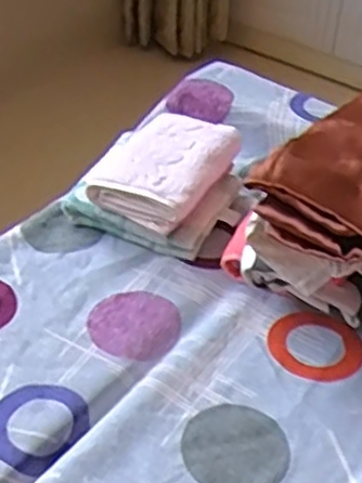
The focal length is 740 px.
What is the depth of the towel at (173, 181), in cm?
87.6
